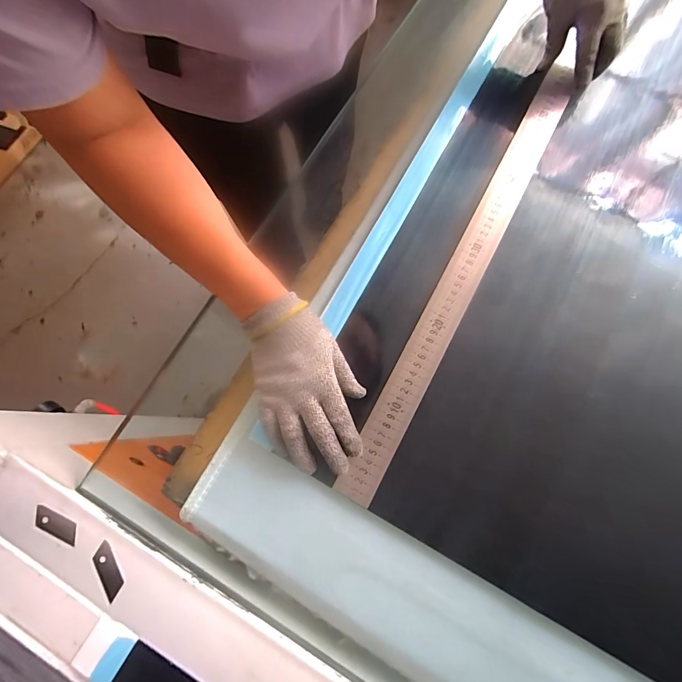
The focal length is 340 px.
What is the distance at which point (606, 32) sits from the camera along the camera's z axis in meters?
0.37

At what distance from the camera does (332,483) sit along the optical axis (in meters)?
0.34

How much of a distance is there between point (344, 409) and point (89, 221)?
1394 mm

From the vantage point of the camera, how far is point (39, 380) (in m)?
1.10

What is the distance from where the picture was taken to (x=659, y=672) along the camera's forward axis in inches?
10.85

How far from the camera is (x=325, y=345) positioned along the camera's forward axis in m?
0.33

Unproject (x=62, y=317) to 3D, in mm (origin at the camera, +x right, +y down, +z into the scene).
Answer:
(-943, -79, 1169)

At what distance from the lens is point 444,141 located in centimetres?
41.5

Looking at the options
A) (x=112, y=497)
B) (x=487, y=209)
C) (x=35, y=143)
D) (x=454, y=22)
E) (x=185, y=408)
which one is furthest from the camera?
(x=35, y=143)

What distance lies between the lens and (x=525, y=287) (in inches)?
15.33

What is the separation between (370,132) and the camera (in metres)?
0.43

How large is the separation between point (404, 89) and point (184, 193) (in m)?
0.32

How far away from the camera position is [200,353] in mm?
1142

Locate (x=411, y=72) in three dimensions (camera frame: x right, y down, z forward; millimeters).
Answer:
(92, -350, 450)

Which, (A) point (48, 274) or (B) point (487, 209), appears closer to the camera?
(B) point (487, 209)

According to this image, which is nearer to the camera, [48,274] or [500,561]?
[500,561]

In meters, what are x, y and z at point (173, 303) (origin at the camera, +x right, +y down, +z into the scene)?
(-0.566, -0.127, 1.167)

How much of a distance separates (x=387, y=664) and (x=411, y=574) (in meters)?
0.09

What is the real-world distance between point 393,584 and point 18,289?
1490mm

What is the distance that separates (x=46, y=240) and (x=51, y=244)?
2.2 centimetres

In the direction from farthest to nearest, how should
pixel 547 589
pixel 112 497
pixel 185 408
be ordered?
pixel 185 408 > pixel 112 497 > pixel 547 589

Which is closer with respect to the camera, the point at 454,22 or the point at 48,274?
the point at 454,22

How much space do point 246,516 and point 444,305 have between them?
0.30 metres
